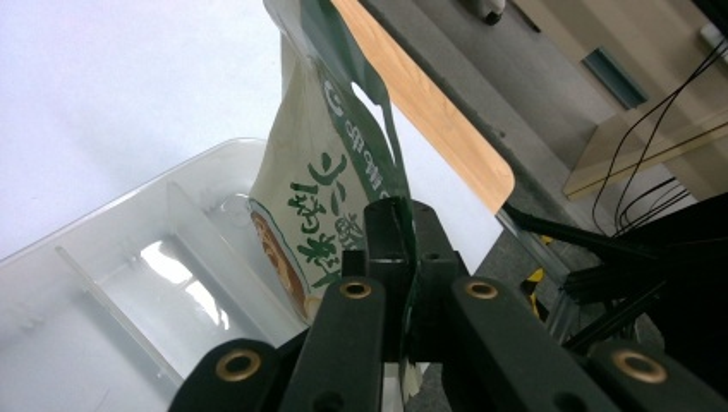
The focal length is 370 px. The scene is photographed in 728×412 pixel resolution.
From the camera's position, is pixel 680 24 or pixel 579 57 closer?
pixel 680 24

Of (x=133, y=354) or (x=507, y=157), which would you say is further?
(x=507, y=157)

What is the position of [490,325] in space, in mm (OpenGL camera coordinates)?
(21, -19, -60)

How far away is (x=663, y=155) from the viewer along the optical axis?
3.691ft

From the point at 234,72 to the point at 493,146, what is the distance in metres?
1.216

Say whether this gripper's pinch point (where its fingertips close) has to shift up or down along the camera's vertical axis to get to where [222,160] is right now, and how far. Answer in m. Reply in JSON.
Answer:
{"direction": "up", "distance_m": 0.031}

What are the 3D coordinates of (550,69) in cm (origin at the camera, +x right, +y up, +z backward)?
(86.5, 62.9, -171.5)

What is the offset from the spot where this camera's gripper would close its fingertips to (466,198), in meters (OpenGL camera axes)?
(0.084, 0.013, -0.222)

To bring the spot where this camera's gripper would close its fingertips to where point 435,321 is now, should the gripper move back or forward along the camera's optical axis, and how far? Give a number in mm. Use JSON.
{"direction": "back", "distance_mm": 34}

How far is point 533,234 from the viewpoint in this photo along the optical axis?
121.9 centimetres

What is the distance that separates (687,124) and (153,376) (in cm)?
138.9

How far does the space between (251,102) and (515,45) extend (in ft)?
5.633

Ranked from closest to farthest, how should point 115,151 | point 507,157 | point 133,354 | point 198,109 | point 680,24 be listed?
point 133,354 → point 115,151 → point 198,109 → point 680,24 → point 507,157

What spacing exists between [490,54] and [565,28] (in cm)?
46.0

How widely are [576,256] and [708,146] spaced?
1.587 ft

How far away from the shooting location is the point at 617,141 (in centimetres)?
139.7

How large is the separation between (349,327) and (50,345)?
0.642ft

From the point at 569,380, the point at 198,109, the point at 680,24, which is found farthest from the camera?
the point at 680,24

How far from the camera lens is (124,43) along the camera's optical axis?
0.831 feet

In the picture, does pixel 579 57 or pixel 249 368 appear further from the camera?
pixel 579 57

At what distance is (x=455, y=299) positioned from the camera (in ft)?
0.222

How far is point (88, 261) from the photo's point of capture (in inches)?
7.13

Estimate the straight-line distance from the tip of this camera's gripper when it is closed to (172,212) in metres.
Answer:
0.142

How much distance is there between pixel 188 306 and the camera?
21.0cm

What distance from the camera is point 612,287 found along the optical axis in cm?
108.0

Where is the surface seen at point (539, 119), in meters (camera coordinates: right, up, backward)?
(0.730, 0.356, -1.534)

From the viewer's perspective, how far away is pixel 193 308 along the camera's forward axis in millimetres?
210
